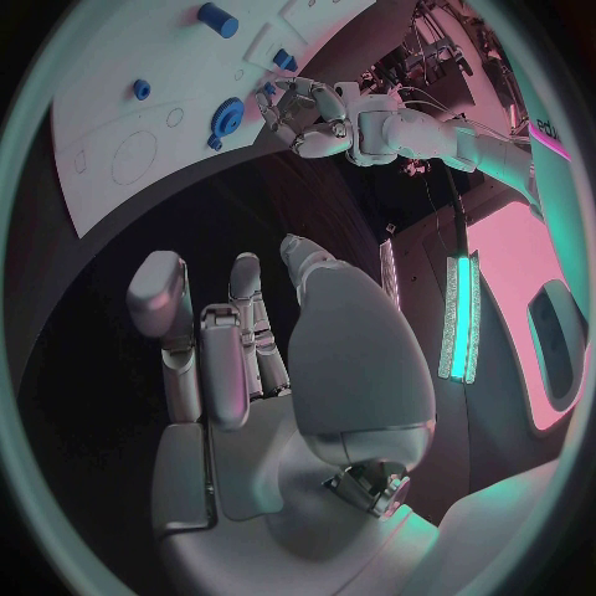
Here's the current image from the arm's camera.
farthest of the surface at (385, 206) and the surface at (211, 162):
surface at (385, 206)
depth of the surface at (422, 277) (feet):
6
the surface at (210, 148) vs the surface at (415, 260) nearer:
surface at (210, 148)
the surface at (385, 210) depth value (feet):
8
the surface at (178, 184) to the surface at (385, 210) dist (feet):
10
